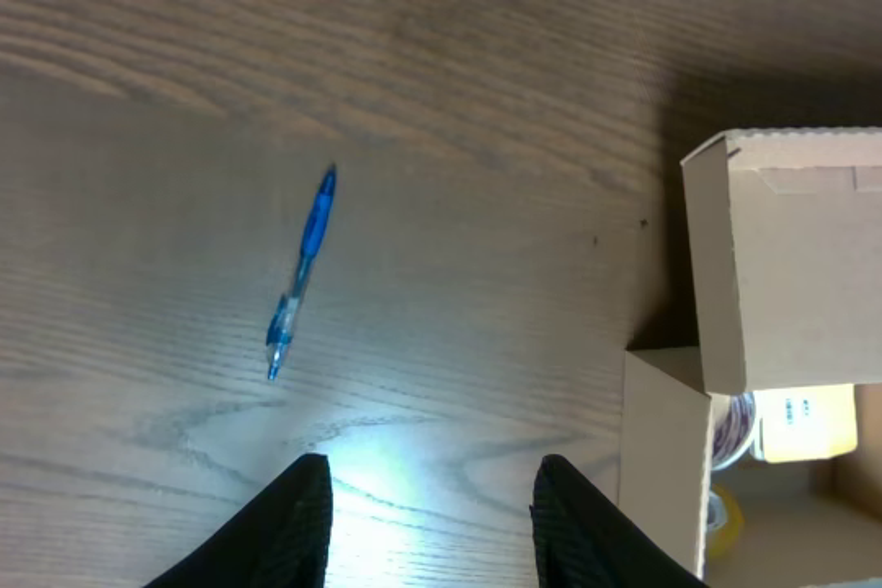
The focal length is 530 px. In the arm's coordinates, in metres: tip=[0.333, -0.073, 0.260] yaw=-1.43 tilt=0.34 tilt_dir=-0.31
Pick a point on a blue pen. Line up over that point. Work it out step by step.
Blue pen: pixel (304, 278)
Going straight down, the gripper lands at: (366, 285)
Error right in the picture: about -0.041 m
Error up in the picture: about 0.006 m
Picture right, in the arm's axes = (cos(yaw), sin(yaw)) = (cos(-1.43), sin(-1.43)) = (0.140, -0.990)
Picture up, in the arm's axes = (-sin(yaw), cos(yaw)) = (0.990, 0.140)
Move = error right * picture right + error up * picture up = -0.041 * (0.140, -0.990) + 0.006 * (0.990, 0.140) = (0.000, 0.041) m
Target = tip + move = (0.333, -0.073) + (0.000, 0.041) = (0.333, -0.032) m
Length of the move = sqrt(0.000^2 + 0.041^2) = 0.041 m
Lined up already (within 0.02 m)? 0.041 >= 0.02, so no
